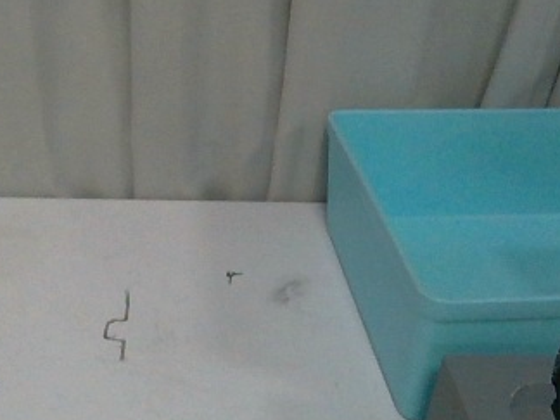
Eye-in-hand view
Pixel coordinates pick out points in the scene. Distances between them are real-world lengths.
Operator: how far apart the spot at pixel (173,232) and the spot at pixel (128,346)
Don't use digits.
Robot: one hundred thirty-seven millimetres
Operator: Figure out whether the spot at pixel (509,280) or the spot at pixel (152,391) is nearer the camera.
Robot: the spot at pixel (152,391)
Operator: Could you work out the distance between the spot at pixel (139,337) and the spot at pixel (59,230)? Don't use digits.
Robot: one hundred forty-seven millimetres
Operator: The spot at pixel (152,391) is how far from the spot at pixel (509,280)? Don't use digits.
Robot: two hundred eighty-nine millimetres
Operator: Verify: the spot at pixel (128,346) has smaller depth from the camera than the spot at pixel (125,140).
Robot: yep
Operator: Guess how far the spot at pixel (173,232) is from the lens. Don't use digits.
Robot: five hundred seventy-five millimetres
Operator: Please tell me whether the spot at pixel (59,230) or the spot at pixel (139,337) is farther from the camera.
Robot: the spot at pixel (59,230)
